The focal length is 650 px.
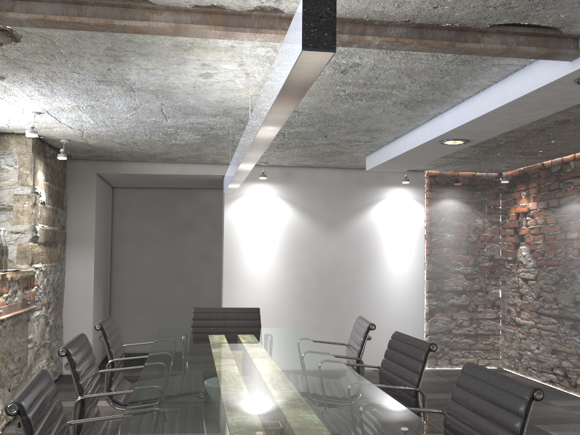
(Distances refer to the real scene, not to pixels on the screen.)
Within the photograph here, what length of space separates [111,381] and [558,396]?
118 inches

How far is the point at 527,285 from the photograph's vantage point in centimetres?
487

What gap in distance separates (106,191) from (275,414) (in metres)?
5.75

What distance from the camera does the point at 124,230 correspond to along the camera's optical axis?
789 centimetres

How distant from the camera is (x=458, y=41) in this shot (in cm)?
268

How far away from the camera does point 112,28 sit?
8.15 ft

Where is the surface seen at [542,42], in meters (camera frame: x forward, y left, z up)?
(2.74, -1.06, 0.74)

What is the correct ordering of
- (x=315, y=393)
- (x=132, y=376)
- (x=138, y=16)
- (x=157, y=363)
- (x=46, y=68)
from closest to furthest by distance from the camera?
(x=315, y=393) → (x=138, y=16) → (x=157, y=363) → (x=46, y=68) → (x=132, y=376)

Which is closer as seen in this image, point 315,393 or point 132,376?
point 315,393

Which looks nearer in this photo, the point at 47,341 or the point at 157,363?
the point at 157,363

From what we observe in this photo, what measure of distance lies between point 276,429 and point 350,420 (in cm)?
25

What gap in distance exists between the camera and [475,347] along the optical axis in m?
5.72

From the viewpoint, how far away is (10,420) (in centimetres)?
453

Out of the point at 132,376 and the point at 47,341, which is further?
the point at 132,376

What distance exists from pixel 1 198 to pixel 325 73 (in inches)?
121

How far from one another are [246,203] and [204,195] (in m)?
1.44

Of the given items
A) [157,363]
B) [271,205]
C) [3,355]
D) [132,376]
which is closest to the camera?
[157,363]

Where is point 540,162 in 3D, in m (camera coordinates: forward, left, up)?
(4.72, -1.83, 0.40)

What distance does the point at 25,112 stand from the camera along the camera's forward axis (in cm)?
437

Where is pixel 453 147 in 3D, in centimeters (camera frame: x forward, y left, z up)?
(473, -119, 51)

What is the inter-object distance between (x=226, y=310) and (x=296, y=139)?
1559 millimetres

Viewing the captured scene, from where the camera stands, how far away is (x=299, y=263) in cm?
681

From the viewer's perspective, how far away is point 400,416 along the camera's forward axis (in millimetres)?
2004
